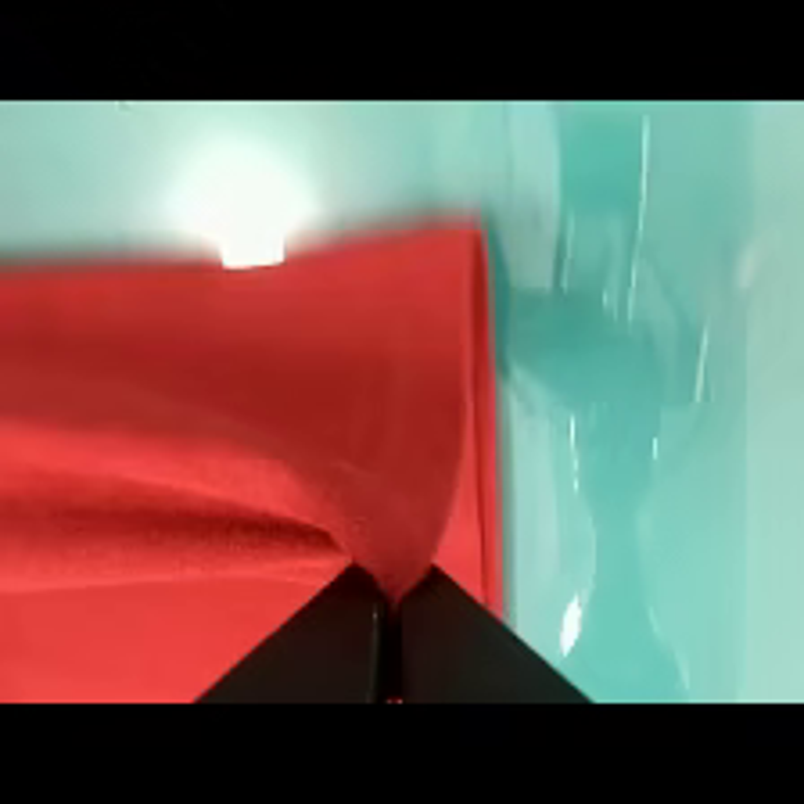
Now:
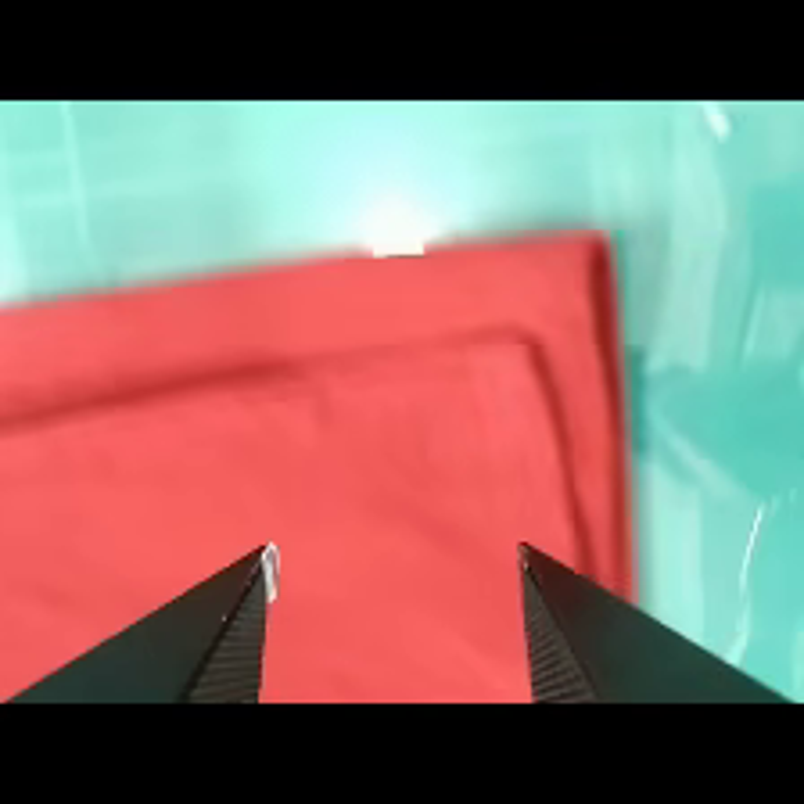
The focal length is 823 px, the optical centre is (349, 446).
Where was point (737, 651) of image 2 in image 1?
[738, 692]
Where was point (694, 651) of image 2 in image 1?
on the gripper
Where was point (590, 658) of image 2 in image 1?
on the gripper
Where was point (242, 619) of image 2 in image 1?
on the gripper
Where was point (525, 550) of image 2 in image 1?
on the gripper
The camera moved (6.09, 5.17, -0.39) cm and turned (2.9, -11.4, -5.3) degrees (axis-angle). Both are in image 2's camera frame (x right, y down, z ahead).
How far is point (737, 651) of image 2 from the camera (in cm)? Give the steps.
In image 1: (738, 692)
Lens distortion: small
With the camera's turn undone = (738, 692) rotated by (-2.9, 11.4, 5.3) degrees = (941, 821)
Parallax in x = 941 − 737 = 204 px
Pixels from centre = 941 − 349 = 592 px
Depth = (focal length × move right − pixels from centre × move ahead) ÷ parallax = (823 × 6.09 − 592 × (-0.39)) ÷ 204 = (5012.07 − (-230.88)) ÷ 204 = 5242.95 ÷ 204 = 25.7 cm
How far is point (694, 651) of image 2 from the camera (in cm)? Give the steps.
In image 1: it moves with the camera, so can't triangulate
Estimated depth ≈ 11.7 cm
